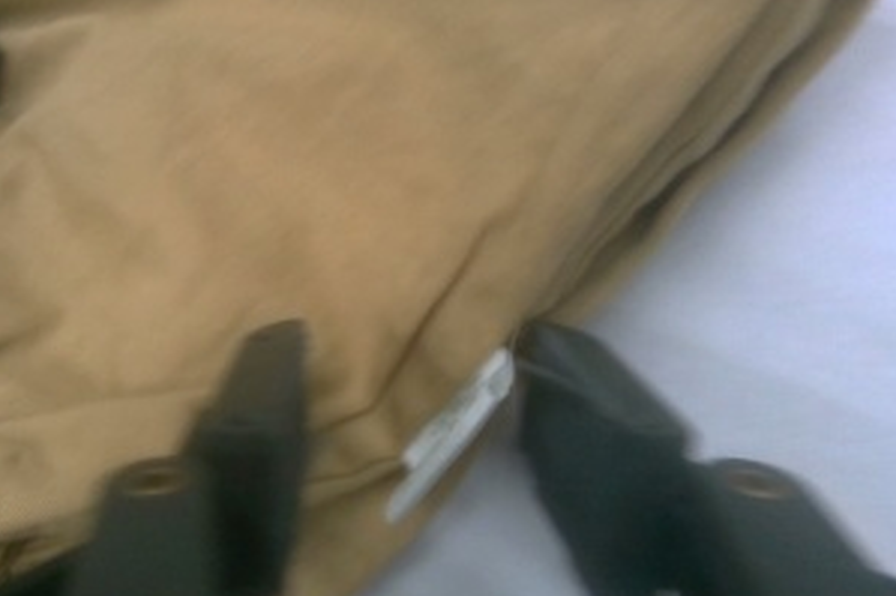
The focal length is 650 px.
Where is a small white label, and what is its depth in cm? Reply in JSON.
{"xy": [456, 426], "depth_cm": 8.9}
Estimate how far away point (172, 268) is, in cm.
11.0
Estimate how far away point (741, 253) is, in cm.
12.0
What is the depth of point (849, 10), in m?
0.10
